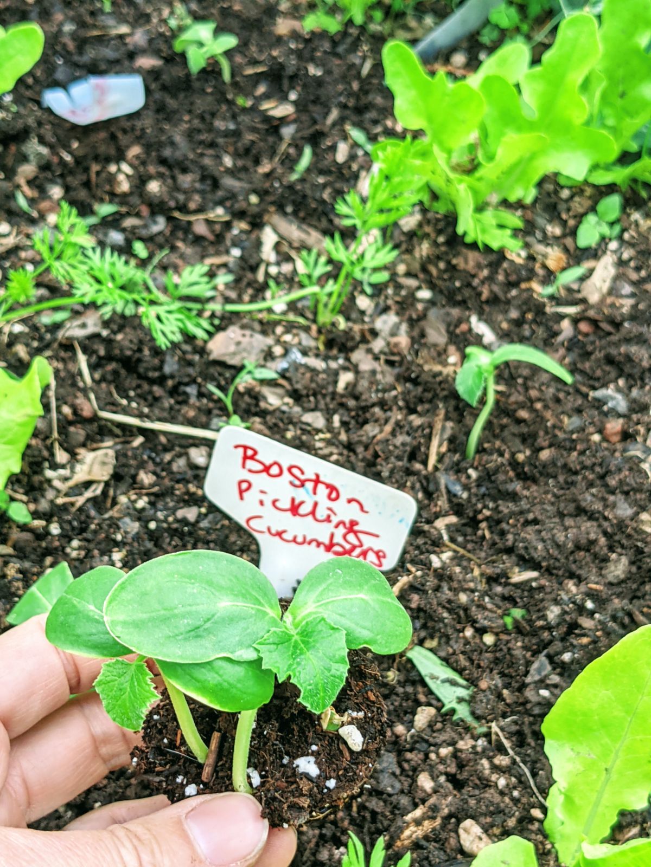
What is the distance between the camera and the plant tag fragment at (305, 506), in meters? 0.32 meters.
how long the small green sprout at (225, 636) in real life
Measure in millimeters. 80 millimeters.
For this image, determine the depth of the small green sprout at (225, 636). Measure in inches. 10 inches.
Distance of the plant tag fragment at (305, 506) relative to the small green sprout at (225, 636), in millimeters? 74 millimeters.
